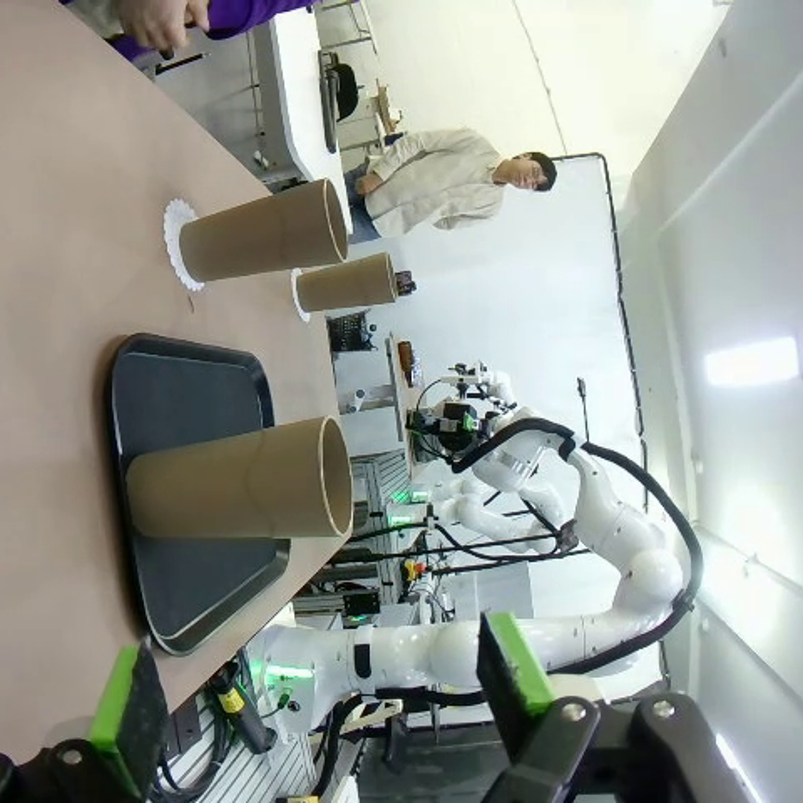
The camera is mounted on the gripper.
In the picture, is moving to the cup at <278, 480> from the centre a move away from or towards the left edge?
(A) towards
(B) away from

A

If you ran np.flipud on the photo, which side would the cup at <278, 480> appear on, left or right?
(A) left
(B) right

A

